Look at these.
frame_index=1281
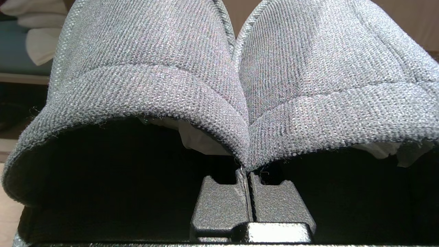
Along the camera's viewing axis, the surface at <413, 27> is 0.55 m out.
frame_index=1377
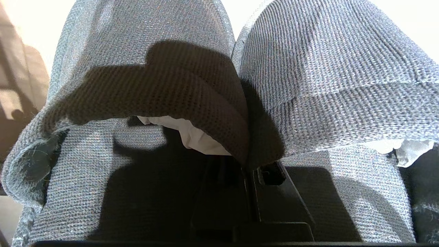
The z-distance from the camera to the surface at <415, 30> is 0.41 m.
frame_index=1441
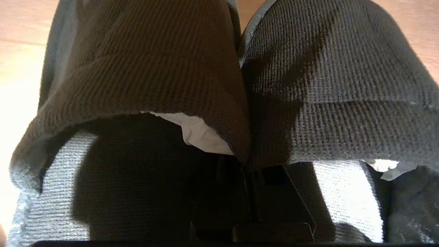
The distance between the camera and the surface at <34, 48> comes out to 0.28 m.
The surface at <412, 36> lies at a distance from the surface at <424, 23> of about 0.02 m.
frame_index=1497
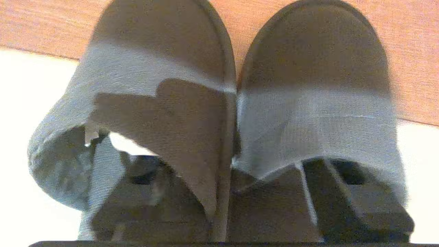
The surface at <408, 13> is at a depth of 0.18 m.
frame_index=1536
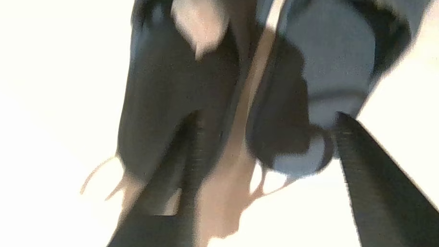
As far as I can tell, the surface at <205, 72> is 0.22 m from the camera.
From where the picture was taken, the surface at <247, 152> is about 0.25 m away.
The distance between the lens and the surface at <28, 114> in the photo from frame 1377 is 0.47 m.
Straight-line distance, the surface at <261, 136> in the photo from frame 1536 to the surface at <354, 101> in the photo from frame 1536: 0.08 m.
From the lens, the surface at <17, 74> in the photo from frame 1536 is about 0.25 m away.
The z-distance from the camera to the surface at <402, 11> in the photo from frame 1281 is 0.53 m.
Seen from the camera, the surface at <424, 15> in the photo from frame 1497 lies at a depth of 0.18 m.
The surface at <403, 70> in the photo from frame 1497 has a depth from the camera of 0.18 m.
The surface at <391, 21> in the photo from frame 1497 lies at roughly 0.18 m from the camera.
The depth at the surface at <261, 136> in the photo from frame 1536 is 0.24 m.
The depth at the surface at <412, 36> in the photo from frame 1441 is 0.35 m.
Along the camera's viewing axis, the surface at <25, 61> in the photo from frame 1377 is 0.44 m out.
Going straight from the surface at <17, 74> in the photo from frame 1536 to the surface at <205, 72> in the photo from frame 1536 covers 0.15 m.
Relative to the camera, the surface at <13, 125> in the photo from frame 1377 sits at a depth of 0.48 m.
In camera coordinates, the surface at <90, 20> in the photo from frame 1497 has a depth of 0.17 m.
